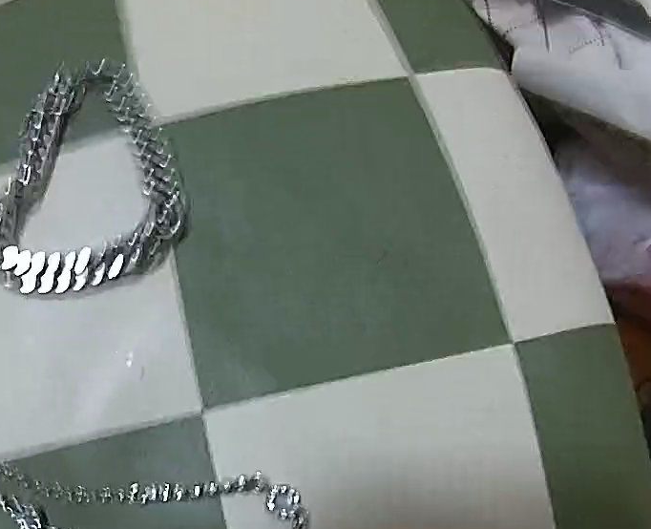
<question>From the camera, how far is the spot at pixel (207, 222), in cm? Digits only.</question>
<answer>14.3</answer>
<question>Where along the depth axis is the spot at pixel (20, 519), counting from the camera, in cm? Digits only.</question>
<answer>11.4</answer>
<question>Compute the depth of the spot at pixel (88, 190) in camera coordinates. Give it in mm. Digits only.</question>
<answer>145</answer>
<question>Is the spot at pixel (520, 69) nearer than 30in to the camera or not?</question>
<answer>yes</answer>
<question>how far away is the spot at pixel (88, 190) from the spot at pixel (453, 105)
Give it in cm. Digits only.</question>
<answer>10.1</answer>
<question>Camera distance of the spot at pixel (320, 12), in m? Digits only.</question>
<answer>0.171</answer>
